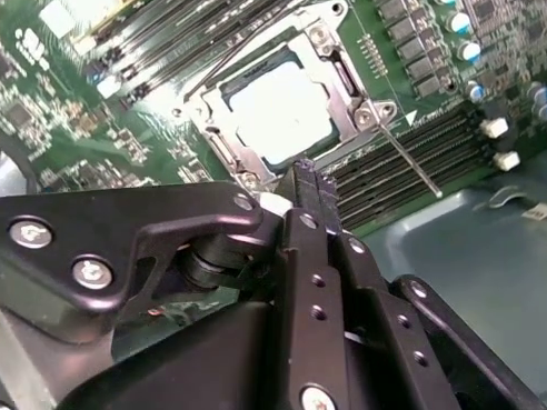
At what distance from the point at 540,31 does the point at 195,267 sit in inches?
7.96

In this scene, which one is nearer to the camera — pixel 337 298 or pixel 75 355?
pixel 75 355

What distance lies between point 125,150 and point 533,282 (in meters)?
0.209

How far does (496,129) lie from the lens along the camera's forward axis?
0.213 metres

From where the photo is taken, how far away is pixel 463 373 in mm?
97

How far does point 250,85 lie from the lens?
217mm

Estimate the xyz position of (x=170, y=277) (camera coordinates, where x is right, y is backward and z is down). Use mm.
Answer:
(-25, -105, 17)

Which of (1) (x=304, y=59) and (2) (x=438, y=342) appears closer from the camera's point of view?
(2) (x=438, y=342)

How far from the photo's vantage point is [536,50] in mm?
213

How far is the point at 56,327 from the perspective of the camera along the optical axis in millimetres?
67

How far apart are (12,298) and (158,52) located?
0.567 ft

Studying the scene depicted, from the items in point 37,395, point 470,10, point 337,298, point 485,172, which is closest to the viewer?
point 37,395

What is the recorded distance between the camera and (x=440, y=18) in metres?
0.207

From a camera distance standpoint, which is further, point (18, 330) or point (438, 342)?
point (438, 342)

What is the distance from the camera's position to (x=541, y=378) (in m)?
0.147

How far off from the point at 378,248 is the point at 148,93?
15.0 centimetres

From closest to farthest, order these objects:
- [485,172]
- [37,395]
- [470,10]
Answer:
1. [37,395]
2. [470,10]
3. [485,172]

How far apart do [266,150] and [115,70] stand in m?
0.084

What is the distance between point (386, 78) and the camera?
221 mm

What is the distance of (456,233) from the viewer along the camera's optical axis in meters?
0.229

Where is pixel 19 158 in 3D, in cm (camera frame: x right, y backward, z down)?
(-13.8, -23.9, -2.5)

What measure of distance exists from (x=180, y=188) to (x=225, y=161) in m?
0.137

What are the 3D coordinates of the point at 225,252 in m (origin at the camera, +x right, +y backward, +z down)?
(-0.012, -0.106, 0.012)
